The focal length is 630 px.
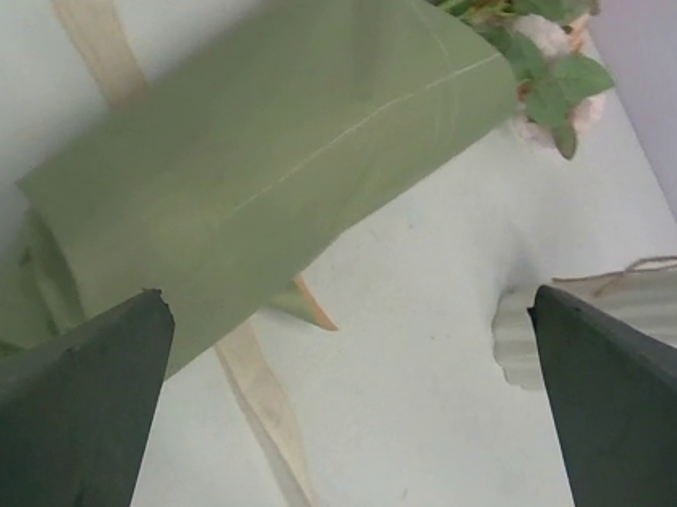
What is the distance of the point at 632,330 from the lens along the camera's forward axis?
115mm

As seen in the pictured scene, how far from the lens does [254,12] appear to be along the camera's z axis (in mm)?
361

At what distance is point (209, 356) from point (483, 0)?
13.12 inches

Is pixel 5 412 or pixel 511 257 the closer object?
pixel 5 412

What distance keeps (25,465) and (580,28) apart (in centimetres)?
53.9

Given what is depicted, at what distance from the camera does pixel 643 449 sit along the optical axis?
0.310 ft

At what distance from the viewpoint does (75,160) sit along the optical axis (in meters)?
0.238

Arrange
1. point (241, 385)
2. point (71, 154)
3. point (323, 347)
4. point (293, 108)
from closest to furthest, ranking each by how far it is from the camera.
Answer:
point (71, 154)
point (293, 108)
point (241, 385)
point (323, 347)

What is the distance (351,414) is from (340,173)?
152 mm

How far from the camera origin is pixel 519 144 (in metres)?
0.539

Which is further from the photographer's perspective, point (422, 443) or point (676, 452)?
point (422, 443)

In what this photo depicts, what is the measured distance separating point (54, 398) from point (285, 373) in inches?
9.75

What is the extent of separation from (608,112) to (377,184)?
47.0 centimetres

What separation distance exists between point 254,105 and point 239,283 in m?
0.078

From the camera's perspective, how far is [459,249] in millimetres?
460

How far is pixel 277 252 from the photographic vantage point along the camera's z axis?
0.268 metres

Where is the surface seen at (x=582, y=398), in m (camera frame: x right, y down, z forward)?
(0.046, 0.027, 0.119)

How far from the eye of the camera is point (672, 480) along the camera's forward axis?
86 mm

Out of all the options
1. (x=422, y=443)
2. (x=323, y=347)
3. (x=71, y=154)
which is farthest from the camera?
(x=422, y=443)

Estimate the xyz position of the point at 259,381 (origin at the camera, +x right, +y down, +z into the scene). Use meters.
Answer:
(-0.040, 0.065, 0.328)

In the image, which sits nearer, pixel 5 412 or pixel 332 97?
pixel 5 412

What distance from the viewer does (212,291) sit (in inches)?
9.81

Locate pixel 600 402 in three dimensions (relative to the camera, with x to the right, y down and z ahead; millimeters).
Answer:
(46, 26, 111)
